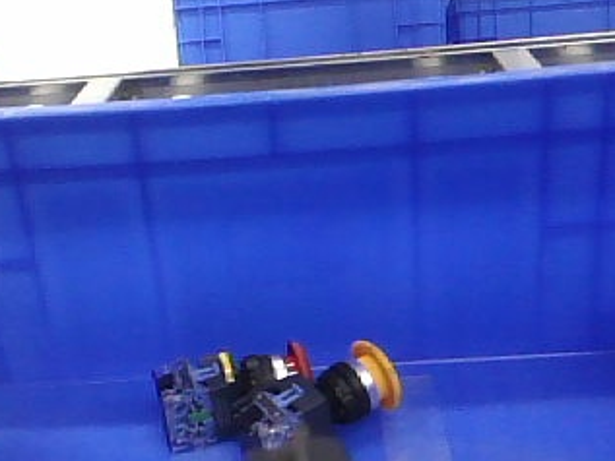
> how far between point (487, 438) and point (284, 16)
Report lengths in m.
It's about 1.157 m.
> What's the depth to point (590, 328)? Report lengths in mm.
Roughly 526 mm from the viewpoint.
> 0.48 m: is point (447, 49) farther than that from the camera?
yes
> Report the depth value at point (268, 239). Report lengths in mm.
503 mm.
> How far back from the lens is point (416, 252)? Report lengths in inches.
It's roughly 20.0 in from the lens.
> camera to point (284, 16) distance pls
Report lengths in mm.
It's roughly 1538 mm from the lens.
